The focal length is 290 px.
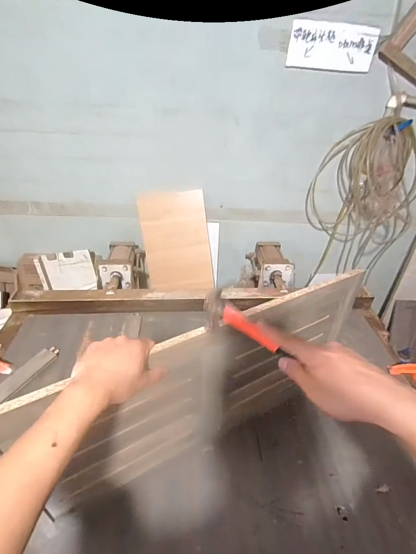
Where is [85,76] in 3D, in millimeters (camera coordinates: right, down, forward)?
(-473, -776, 1141)

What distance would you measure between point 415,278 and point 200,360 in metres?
1.502

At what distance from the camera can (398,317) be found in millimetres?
1626

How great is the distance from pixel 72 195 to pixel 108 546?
1.313 metres

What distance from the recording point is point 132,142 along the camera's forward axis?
1.295 metres

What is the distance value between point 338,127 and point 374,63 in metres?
0.219

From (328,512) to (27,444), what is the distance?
0.617 m

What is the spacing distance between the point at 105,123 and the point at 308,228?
1.041m

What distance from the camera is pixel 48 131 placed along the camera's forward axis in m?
1.238

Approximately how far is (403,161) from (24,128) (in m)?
1.539

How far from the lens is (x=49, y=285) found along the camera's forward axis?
4.740 feet

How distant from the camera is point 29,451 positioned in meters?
0.281

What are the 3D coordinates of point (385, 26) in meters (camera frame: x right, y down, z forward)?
(0.560, -0.793, 0.933)

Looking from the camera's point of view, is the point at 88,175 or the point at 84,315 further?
the point at 88,175

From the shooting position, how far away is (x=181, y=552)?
20.93 inches

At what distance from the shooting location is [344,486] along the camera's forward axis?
2.103ft

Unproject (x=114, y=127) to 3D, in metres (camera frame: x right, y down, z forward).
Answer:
(-0.402, -0.642, 1.265)

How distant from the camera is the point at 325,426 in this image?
0.742 meters

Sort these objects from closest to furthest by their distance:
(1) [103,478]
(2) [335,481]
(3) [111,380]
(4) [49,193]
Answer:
(3) [111,380]
(1) [103,478]
(2) [335,481]
(4) [49,193]

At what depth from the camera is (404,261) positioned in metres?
1.523

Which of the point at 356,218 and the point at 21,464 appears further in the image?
the point at 356,218

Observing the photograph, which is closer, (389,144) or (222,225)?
(389,144)

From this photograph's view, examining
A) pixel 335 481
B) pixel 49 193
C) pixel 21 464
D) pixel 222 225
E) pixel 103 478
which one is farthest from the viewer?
pixel 222 225
